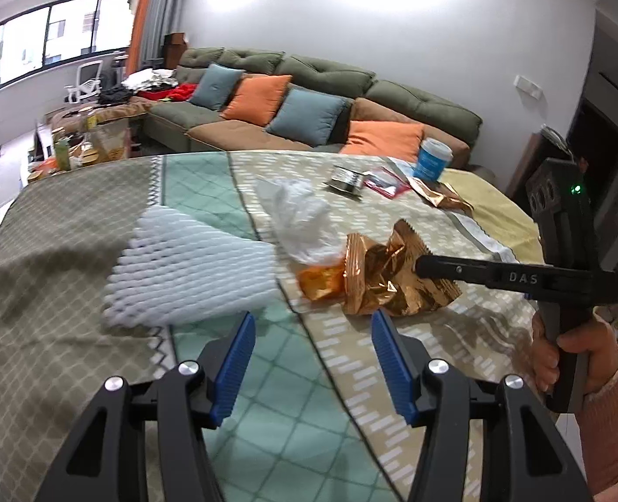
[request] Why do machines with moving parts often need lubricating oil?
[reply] Oil reduces friction between the parts, so they wear less and stay cooler.
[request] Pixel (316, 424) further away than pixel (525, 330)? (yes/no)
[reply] No
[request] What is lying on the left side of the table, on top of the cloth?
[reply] It is a sheet of white bubble wrap.
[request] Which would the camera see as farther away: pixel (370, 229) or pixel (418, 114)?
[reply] Pixel (418, 114)
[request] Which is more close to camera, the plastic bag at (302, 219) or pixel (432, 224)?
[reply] The plastic bag at (302, 219)
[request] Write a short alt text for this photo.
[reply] Gripper over a cluttered living room table
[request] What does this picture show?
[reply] A table draped with a patterned cloth holds bubble wrap, wrappers and a cup, with gripper jaws in front, a hand holding a black device at the right, and a cushioned sofa behind.
